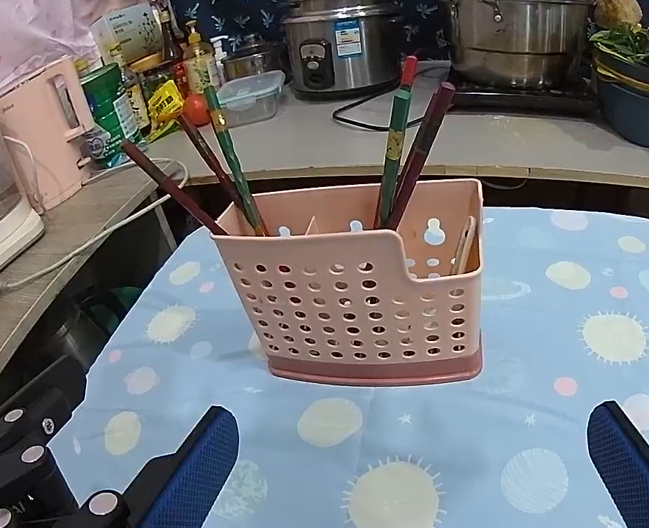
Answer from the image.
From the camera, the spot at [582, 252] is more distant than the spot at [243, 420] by 7.1 centimetres.
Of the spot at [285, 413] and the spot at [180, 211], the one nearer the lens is the spot at [285, 413].
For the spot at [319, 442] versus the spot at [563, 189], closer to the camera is the spot at [319, 442].
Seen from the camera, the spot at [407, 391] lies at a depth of 33.0 centimetres.
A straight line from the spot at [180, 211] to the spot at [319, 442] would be 66.2 centimetres long.
